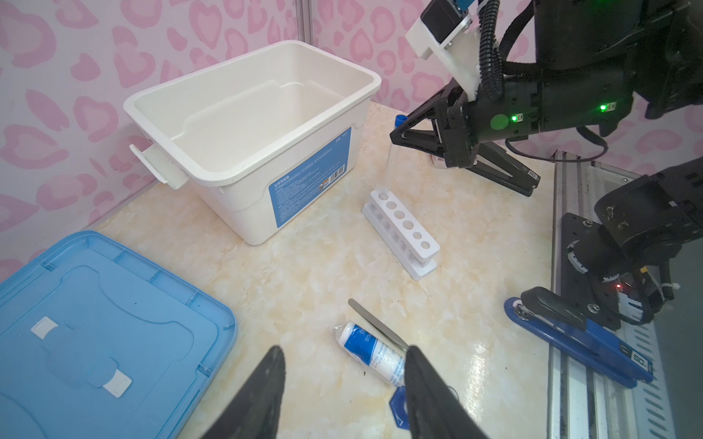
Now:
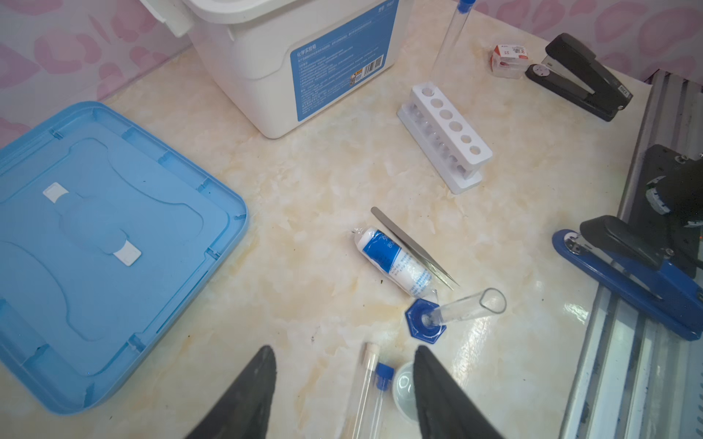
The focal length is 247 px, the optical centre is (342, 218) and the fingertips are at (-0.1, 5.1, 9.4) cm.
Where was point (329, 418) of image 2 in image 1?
out of view
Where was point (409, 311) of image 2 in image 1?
[392, 401]
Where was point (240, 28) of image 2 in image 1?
[228, 185]
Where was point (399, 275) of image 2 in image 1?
[378, 366]
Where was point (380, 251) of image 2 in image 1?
[359, 346]
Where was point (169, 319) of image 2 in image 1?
out of view
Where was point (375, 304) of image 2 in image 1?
[361, 398]
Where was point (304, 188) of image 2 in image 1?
[287, 289]
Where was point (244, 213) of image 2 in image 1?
[232, 323]
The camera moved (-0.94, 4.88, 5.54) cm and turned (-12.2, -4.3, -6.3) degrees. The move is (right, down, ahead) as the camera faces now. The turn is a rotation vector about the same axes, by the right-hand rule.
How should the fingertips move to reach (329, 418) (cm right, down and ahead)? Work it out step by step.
Same point in image 1: out of view, so can't triangulate
Estimated depth ≈ 23.2 cm
Right of the camera ≈ -1.1 cm
Down from the camera ≈ 17.7 cm
From the fingertips = (right, down, depth) - fingertips = (-1.1, 17.7, 23.2) - (-0.1, 5.1, 9.4) = (-1.0, 12.6, 13.8) cm
Is that point where the fingertips would close? no
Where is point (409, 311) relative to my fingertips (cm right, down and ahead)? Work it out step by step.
Same point in image 1: (392, 401)
Lens distortion: small, but non-square pixels can throw off triangulation
Estimated depth ≈ 26.9 cm
Right of the camera ≈ 7.4 cm
Down from the camera ≈ 9.5 cm
From the fingertips = (right, down, depth) - fingertips = (7.4, 9.5, 26.9) - (-0.1, 5.1, 9.4) = (7.5, 4.4, 17.5) cm
Is that point where the fingertips would close? no
